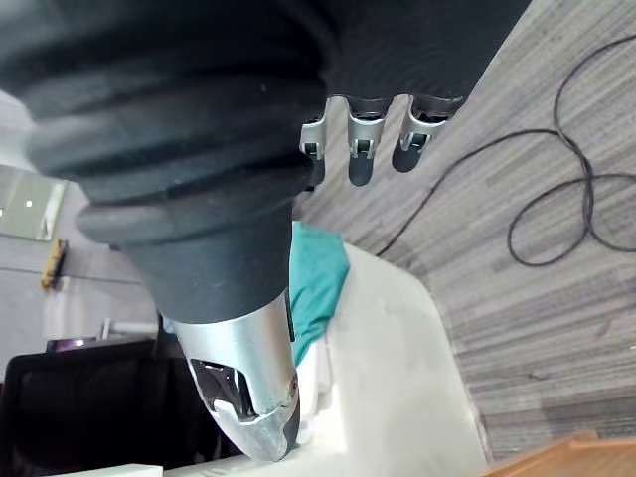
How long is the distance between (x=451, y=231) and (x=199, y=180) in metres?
0.809

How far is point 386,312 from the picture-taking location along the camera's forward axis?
0.617 m

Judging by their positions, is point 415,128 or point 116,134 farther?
point 415,128

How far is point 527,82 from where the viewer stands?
0.652 metres

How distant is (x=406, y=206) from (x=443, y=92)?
34.79 inches

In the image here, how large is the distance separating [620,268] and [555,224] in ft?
0.416

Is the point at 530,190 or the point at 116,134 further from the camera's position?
the point at 530,190

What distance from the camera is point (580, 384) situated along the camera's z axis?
494 millimetres

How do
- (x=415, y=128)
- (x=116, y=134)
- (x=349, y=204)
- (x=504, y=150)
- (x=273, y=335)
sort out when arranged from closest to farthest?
(x=116, y=134), (x=273, y=335), (x=415, y=128), (x=504, y=150), (x=349, y=204)

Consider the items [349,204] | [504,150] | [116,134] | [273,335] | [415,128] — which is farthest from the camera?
[349,204]

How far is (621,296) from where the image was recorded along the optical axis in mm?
467

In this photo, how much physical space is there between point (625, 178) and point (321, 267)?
0.526 m

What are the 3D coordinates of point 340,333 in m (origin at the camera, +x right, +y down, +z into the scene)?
(0.051, 0.140, 0.499)

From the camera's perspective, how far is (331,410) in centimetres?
42.4

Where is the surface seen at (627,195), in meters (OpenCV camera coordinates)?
(0.519, -0.088, 0.478)

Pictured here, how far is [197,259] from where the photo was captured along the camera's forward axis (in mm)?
48

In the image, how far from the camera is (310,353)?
46.0 cm

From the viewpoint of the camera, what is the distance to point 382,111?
10.1 cm

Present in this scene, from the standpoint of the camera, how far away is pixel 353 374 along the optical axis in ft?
1.545

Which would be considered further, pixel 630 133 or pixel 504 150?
pixel 504 150

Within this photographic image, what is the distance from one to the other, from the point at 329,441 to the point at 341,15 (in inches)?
18.75

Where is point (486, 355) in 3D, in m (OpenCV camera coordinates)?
(0.375, 0.225, 0.634)

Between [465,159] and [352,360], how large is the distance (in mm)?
588
